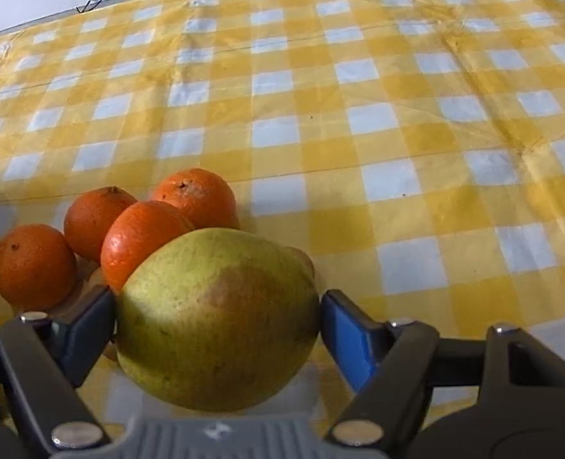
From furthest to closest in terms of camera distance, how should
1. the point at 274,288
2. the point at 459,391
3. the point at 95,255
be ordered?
the point at 95,255 → the point at 459,391 → the point at 274,288

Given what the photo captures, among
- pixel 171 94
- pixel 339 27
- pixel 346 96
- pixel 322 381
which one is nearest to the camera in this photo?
pixel 322 381

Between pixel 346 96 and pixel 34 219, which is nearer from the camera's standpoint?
pixel 34 219

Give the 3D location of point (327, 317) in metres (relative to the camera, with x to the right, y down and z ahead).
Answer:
(0.013, 0.025, 0.132)

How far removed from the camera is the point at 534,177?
249 millimetres

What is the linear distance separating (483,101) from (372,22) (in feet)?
0.444

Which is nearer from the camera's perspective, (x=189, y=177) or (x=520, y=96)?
(x=189, y=177)

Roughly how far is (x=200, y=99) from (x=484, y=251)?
22.2 centimetres

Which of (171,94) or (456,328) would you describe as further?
(171,94)

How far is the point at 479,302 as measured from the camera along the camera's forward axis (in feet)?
0.679

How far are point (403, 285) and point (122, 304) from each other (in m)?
0.136

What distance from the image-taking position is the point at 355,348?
112 mm

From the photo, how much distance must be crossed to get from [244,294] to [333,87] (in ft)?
0.776

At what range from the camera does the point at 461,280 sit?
0.216 meters

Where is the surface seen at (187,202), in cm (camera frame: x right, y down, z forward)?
(-4.5, -1.3, 22.3)

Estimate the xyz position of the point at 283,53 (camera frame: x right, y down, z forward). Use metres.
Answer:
(0.003, -0.138, 0.361)

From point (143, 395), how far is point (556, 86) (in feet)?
1.082

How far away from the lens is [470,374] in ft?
0.308

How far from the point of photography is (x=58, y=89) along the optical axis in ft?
1.235

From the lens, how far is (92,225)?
221 mm

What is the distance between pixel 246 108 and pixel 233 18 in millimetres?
146

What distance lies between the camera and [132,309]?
0.125m

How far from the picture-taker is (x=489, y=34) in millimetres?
349
